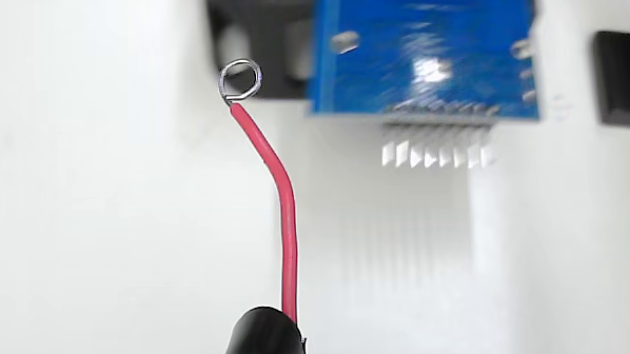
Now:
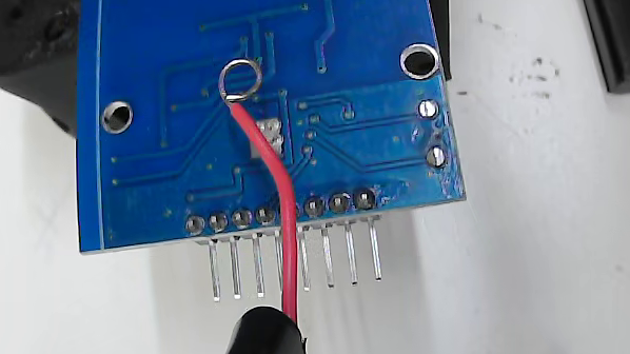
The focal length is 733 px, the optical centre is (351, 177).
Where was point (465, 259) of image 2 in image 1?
[500, 204]
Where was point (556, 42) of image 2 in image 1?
[571, 87]
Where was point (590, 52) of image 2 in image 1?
[592, 97]
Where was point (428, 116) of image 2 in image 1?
[524, 76]
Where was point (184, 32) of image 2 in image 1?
[391, 5]
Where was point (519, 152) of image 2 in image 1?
[541, 146]
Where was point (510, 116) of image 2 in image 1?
[537, 124]
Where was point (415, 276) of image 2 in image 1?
[468, 208]
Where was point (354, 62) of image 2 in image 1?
[487, 43]
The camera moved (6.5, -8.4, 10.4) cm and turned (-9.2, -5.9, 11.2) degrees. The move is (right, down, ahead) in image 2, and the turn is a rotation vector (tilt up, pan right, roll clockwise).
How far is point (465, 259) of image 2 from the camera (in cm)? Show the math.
Match in image 1: (500, 204)
Lens distortion: small
Corrected for the turn = (500, 204) rotated by (9.2, 5.9, -11.2) degrees = (573, 47)
Parallax in y = 47 − 259 = -212 px
Pixels from centre = 47 − 177 = -130 px
Depth = (focal length × move down − pixels from centre × move ahead) ÷ parallax = (733 × (-8.4) − (-130) × 10.4) ÷ (-212) = (-6157.2 − (-1352)) ÷ (-212) = -4805.2 ÷ (-212) = 22.7 cm
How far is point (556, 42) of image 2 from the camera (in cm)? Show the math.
Match in image 1: (571, 87)
Lens distortion: too large to triangulate
Estimated depth ≈ 23.9 cm
